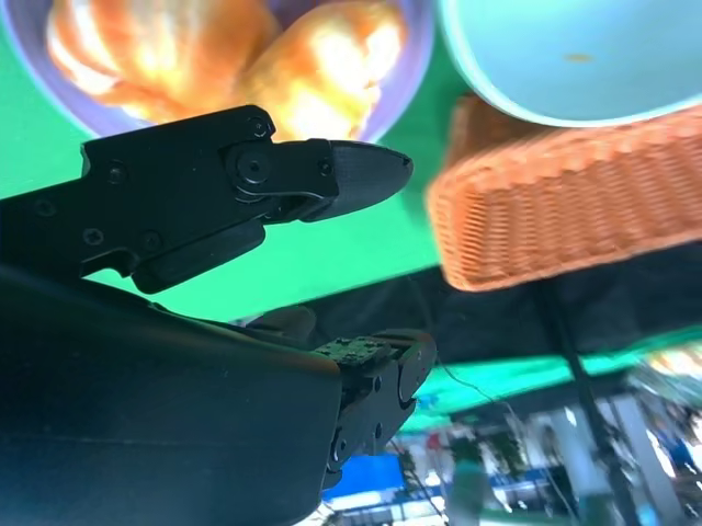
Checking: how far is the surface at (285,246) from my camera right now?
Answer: 413 mm
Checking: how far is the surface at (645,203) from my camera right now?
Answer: 359 mm
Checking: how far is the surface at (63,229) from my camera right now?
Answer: 65 mm
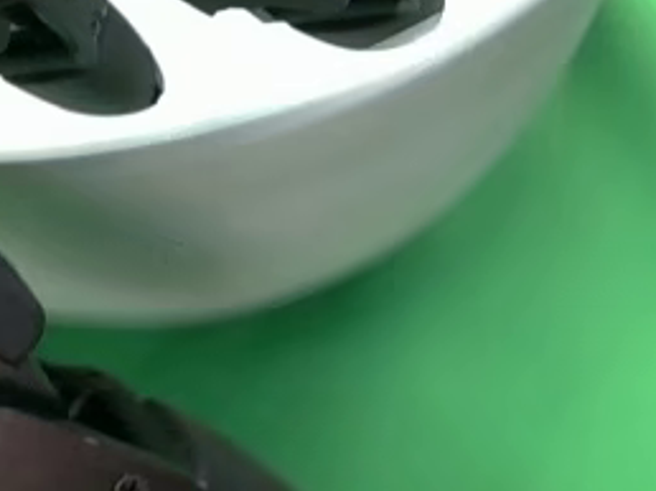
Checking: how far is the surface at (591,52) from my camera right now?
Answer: 268 mm
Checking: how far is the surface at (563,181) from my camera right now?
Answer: 243 mm
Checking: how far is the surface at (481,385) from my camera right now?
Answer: 213 mm
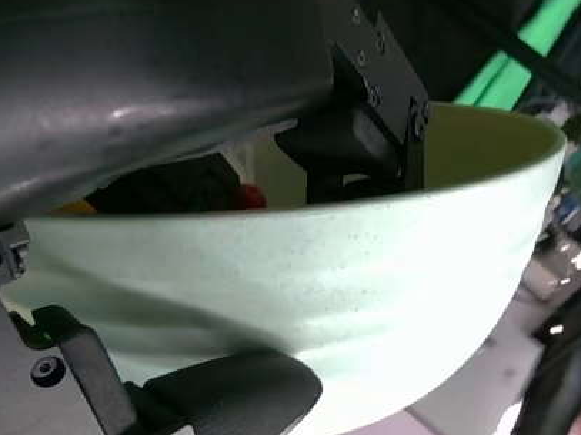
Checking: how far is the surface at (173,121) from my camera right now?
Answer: 75 mm
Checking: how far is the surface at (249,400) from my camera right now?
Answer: 114 mm
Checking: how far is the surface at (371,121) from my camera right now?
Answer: 132 mm
